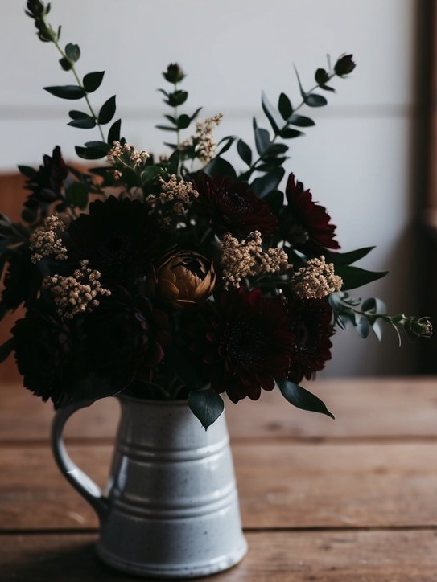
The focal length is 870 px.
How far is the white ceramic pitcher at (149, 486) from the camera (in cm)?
72.9
